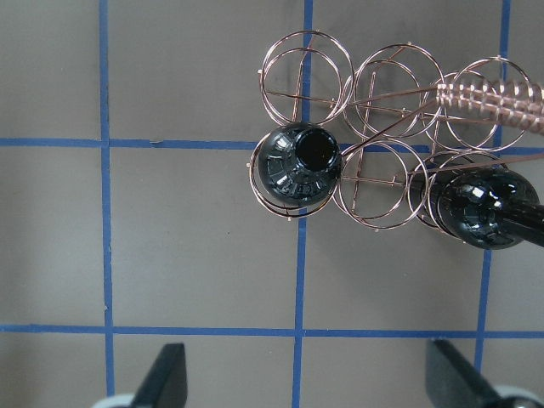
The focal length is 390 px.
further back: the spot at pixel [507, 298] or the spot at pixel [496, 237] - The spot at pixel [507, 298].
camera depth of the spot at pixel [76, 349] - 20.0 inches.
the basket at [391, 84] z distance from camera - 18.8 inches.
the spot at pixel [336, 320] camera range - 20.0 inches.
